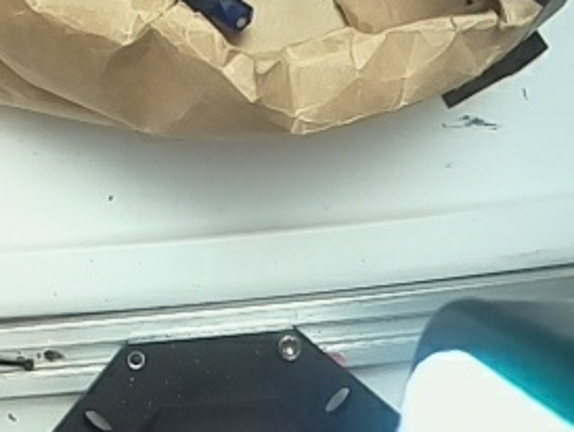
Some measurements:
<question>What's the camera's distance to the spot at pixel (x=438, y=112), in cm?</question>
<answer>33.2 cm</answer>
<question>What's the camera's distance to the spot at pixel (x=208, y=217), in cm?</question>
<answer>31.0 cm</answer>
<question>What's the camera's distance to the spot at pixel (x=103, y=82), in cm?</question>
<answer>19.1 cm</answer>
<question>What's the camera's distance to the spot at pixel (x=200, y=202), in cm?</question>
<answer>30.8 cm</answer>
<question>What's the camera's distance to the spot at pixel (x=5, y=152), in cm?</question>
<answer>28.8 cm</answer>
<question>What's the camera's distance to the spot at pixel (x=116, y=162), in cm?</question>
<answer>29.9 cm</answer>
